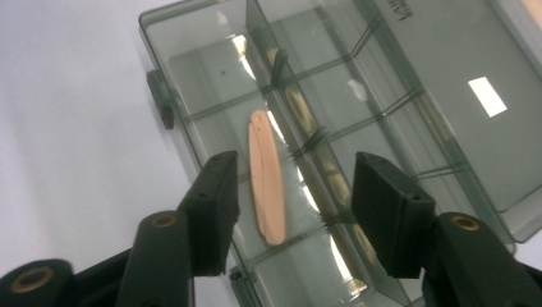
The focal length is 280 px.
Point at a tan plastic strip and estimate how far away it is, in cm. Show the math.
Location: (266, 175)
Endpoints: (257, 110), (275, 245)
Size in the image = √((275 - 257)² + (245 - 110)²) = 136 px
Physical size ≈ 8.1 cm
Depth = focal length × physical size / size in the image = 280 × 8.1 / 136 = 16.7 cm
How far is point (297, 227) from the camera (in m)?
0.170
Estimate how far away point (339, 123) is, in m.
0.187
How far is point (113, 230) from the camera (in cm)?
16.2
